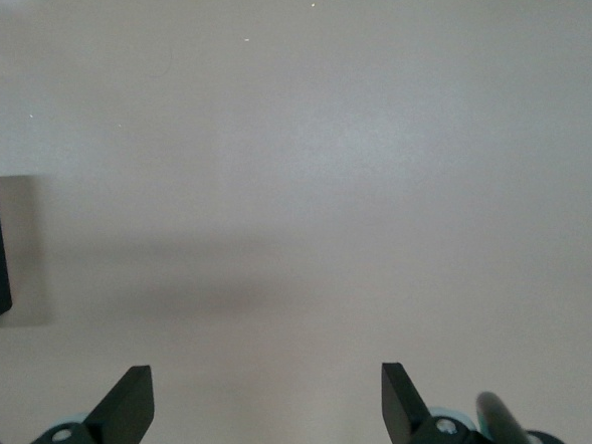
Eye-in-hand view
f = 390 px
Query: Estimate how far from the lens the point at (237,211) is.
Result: approx. 0.627 m
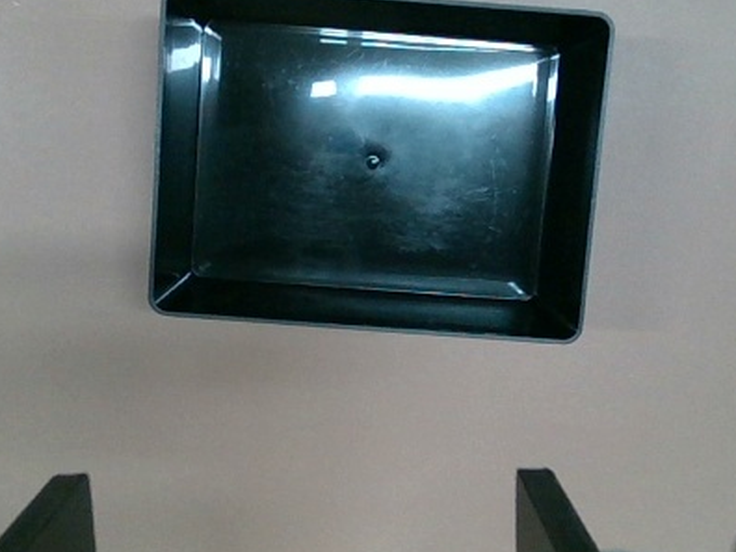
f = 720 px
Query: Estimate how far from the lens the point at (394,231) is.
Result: approx. 0.620 m
